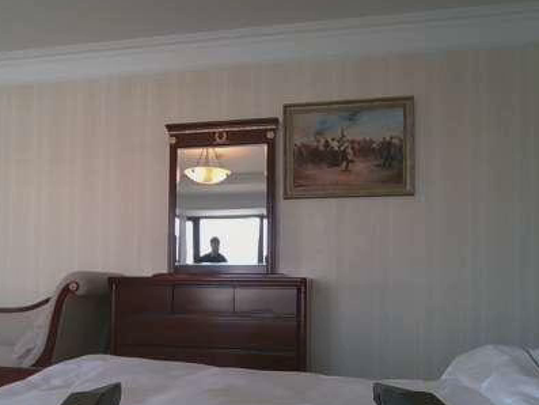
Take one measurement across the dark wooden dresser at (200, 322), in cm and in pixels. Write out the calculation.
True size ≈ 112.1 cm
Edge pixels: (112, 322), (306, 322)
Size in pixels = 306 - 112 = 194 px
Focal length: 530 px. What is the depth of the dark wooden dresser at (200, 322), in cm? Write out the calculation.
Distance = focal length · true size / size in pixels = 530 · 112.1 / 194 = 306.3 cm
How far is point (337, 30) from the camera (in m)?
3.319
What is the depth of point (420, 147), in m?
3.201
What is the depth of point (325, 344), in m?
3.301
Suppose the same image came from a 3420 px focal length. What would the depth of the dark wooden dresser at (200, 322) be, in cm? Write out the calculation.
Distance = focal length · true size / size in pixels = 3420 · 112.1 / 194 = 1976.2 cm
